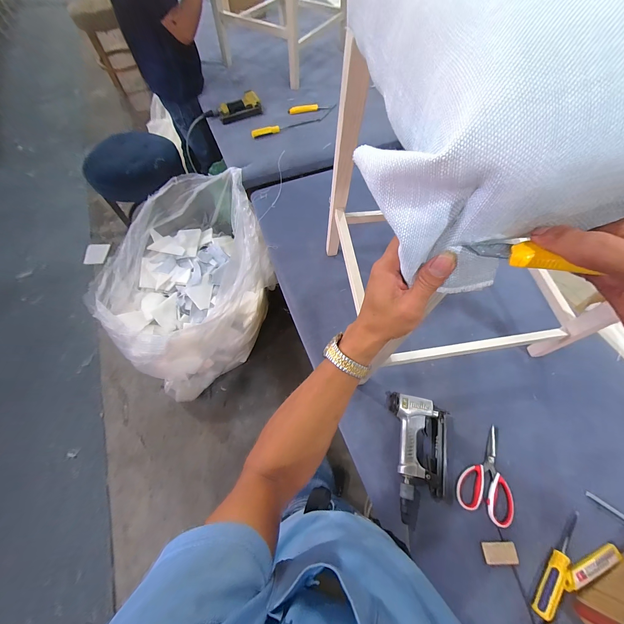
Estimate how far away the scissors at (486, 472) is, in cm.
60.4
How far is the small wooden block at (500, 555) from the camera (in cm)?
54.2
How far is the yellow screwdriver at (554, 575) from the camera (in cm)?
52.8
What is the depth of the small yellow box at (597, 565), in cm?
52.3
